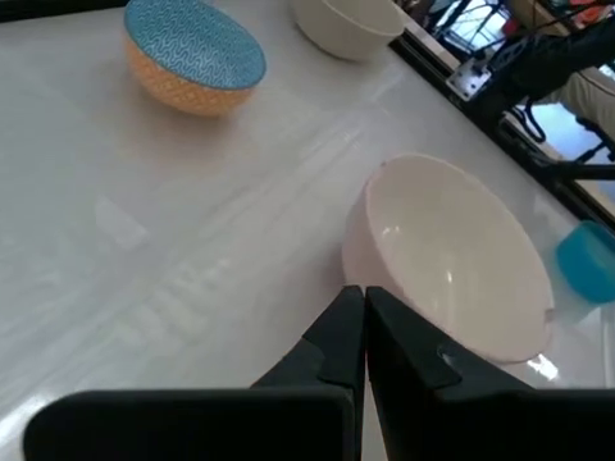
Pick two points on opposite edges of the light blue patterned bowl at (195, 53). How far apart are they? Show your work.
Physical size ≈ 11.7 cm
Edges: (128, 57), (263, 57)
Apparent size = 263 - 128 = 135 px
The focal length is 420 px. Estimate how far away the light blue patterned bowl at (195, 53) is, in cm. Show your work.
Distance from the camera = focal length × physical size / apparent size = 420 × 11.7 / 135 = 36.4 cm
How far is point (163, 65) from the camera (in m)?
0.298
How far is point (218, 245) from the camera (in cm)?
30.8
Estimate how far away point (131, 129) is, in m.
0.323
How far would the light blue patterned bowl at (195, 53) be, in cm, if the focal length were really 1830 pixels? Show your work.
Distance from the camera = focal length × physical size / apparent size = 1830 × 11.7 / 135 = 158.6 cm
